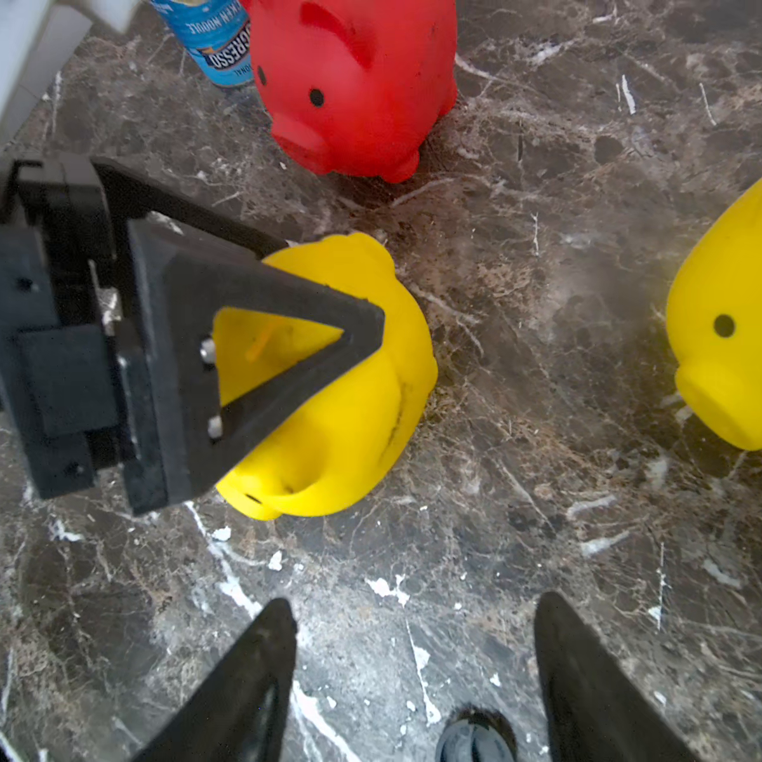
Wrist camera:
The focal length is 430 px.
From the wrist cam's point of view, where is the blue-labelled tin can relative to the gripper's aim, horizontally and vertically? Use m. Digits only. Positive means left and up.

0.142, 0.160

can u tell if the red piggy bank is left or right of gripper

left

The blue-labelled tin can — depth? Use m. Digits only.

0.291

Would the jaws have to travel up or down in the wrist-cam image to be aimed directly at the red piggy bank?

up

